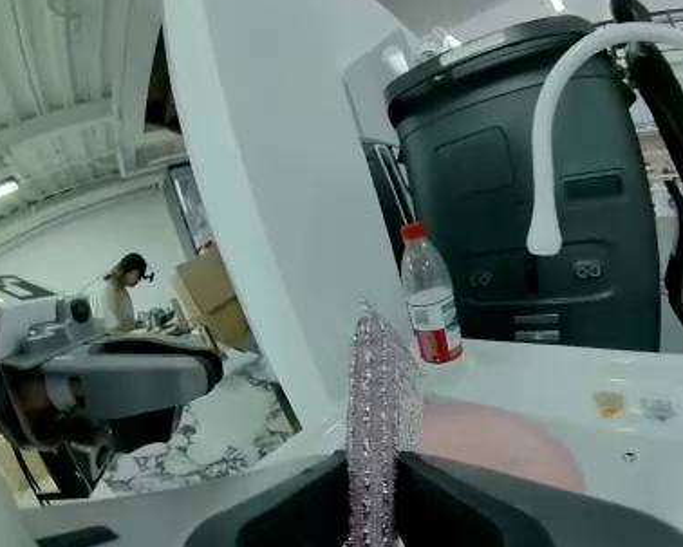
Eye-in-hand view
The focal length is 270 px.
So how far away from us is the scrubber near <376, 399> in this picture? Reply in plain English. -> The distance between the lens and the scrubber near <376, 399> is 9.6 centimetres.
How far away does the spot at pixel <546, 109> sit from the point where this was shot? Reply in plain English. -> The range from the camera to the spot at pixel <546, 109> is 17.2 centimetres.
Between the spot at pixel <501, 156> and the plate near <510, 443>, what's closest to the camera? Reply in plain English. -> Of the spot at pixel <501, 156> and the plate near <510, 443>, the lower depth value goes to the plate near <510, 443>.
